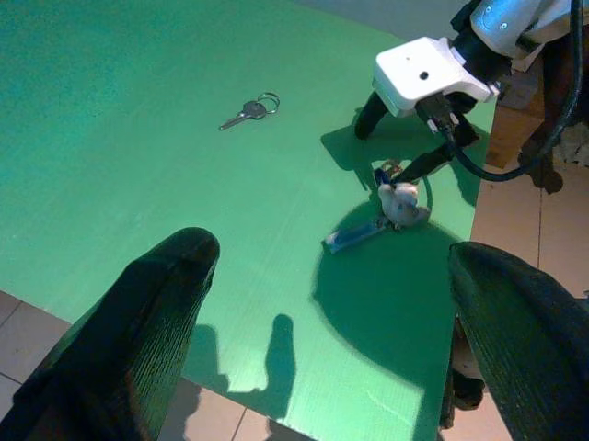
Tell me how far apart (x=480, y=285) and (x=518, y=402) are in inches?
0.97

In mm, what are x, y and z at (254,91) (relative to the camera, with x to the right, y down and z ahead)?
(-44, -135, 386)

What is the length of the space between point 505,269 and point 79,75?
1.390 ft

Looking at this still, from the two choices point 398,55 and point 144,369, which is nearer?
point 144,369

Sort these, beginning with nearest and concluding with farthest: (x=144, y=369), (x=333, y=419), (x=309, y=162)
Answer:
(x=144, y=369)
(x=333, y=419)
(x=309, y=162)

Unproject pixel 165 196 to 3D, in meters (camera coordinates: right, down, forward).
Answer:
(-0.107, -0.021, 0.304)

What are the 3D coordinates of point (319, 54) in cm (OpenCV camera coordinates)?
(2.6, -19.3, 43.1)

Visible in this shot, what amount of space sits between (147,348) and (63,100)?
37.2cm

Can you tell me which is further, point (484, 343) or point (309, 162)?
point (309, 162)

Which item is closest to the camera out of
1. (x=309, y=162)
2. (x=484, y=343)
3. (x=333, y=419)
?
(x=484, y=343)

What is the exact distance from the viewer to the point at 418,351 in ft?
0.872

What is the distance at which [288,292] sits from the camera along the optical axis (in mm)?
273

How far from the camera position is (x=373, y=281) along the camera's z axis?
11.37 inches

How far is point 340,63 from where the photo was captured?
423mm

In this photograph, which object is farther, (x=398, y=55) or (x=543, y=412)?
(x=398, y=55)

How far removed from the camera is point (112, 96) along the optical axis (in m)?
0.360

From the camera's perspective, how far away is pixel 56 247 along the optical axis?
0.887 feet

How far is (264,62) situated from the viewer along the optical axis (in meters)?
0.415

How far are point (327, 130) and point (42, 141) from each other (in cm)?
25.3

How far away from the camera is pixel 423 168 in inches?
12.54

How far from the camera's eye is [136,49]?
405 mm

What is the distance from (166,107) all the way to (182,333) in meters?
0.323

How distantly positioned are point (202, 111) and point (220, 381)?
0.246 m
